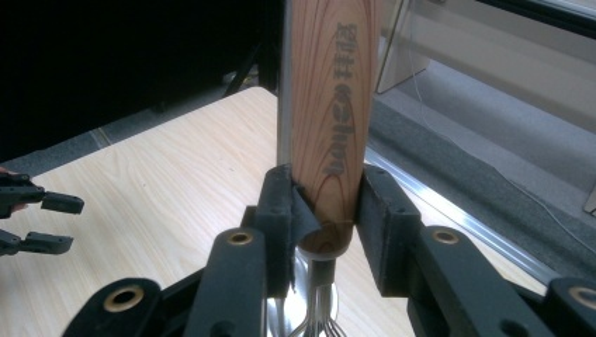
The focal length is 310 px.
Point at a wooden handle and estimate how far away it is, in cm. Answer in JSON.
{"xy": [333, 24], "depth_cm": 7.9}
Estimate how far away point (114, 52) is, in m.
1.075
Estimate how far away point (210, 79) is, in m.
1.494
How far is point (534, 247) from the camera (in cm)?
125.8
